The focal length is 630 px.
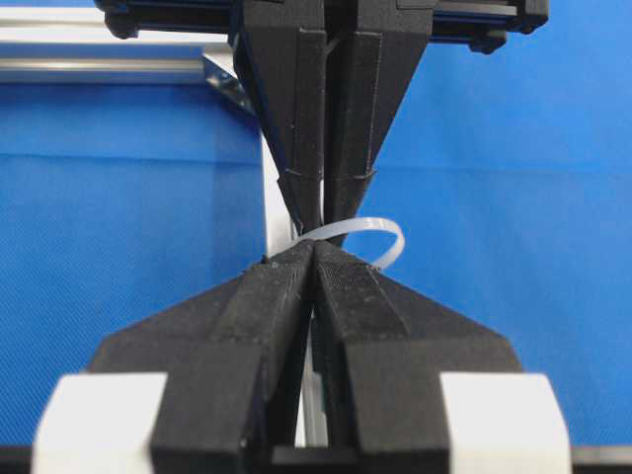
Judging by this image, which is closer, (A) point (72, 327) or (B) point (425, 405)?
(B) point (425, 405)

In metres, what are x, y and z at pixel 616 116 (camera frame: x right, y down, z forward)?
(0.183, -0.069, 0.368)

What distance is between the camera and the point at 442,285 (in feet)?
0.934

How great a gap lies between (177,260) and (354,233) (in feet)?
0.272

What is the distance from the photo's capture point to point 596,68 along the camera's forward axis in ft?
1.288

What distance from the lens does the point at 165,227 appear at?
0.292m

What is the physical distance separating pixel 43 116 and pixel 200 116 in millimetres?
81

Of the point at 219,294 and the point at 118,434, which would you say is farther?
the point at 219,294

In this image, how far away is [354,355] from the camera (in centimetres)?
7.3

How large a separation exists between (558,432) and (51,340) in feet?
0.756

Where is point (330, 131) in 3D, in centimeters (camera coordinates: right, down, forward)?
(0.8, -3.2, 20.2)

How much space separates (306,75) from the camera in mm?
180

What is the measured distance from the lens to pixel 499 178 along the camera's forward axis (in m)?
0.328

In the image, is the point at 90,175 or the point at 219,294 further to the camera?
the point at 90,175

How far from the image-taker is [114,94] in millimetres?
342

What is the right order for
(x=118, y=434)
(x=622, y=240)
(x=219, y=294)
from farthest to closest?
(x=622, y=240) > (x=219, y=294) > (x=118, y=434)

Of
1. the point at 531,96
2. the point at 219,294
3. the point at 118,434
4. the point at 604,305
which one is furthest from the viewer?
the point at 531,96

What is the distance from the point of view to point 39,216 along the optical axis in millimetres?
289

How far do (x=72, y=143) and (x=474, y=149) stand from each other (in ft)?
0.690

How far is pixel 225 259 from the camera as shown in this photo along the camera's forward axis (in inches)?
11.17

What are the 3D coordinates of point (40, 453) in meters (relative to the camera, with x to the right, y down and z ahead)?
(-0.026, 0.022, 0.062)

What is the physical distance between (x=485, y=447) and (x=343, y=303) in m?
0.038

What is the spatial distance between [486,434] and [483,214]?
261 millimetres
